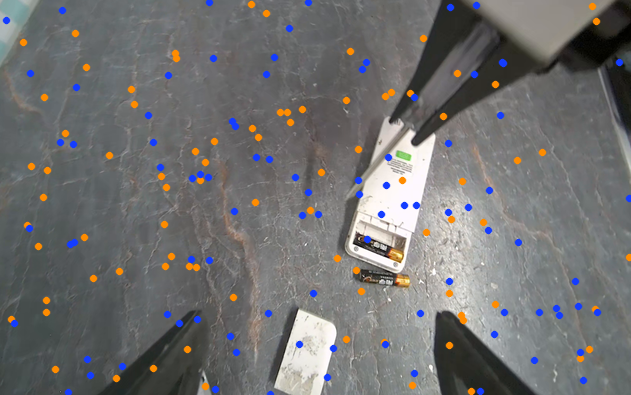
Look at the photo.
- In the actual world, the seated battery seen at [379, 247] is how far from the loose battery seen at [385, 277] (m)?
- Close to 0.024 m.
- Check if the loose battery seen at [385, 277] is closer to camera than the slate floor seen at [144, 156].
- yes
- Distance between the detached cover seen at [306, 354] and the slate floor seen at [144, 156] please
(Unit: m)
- Straight line: 0.236 m.
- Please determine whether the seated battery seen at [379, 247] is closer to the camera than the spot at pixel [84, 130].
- yes
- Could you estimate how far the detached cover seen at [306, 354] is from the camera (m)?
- 0.215 m from the camera.
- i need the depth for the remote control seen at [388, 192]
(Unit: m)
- About 0.244 m.
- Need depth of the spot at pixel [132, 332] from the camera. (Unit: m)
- The depth is 0.227 m.
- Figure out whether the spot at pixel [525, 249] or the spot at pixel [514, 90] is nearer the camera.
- The spot at pixel [525, 249] is closer.
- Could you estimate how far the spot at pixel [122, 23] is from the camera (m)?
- Roughly 0.310 m from the viewpoint.
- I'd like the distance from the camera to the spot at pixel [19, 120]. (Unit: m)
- It's 0.275 m away.
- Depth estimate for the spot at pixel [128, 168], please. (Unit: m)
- About 0.263 m from the camera.
